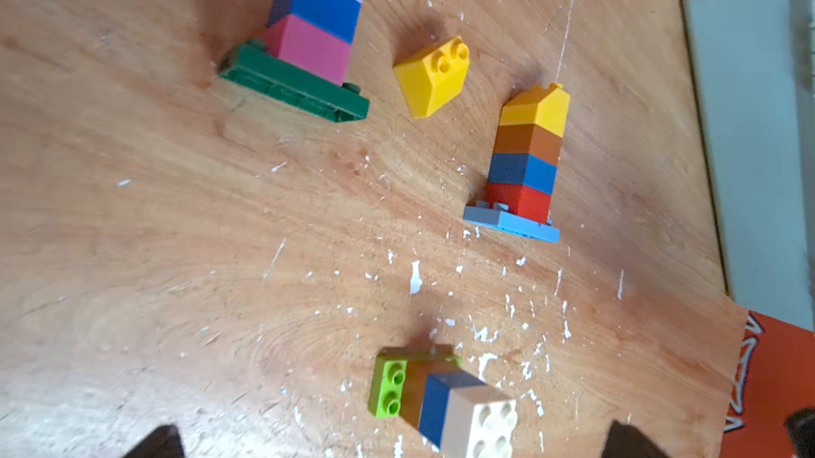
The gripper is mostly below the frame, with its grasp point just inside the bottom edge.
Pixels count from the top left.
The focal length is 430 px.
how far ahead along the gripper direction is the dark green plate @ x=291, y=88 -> 12.4cm
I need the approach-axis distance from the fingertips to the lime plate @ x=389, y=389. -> 11.8cm
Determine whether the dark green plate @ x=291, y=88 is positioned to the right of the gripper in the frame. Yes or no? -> no
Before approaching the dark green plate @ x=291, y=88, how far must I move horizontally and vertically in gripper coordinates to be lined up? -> left: 4.2cm, up: 4.4cm
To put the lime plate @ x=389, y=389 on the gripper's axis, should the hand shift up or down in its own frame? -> down
